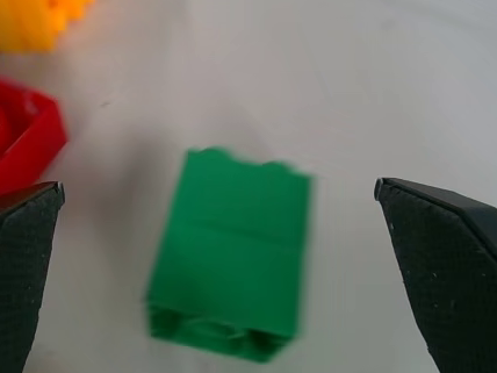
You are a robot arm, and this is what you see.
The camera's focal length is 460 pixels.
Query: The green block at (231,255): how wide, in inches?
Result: ~1.4in
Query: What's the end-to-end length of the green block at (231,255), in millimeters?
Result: ~50mm
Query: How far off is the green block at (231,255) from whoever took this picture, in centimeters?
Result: ~11.0cm
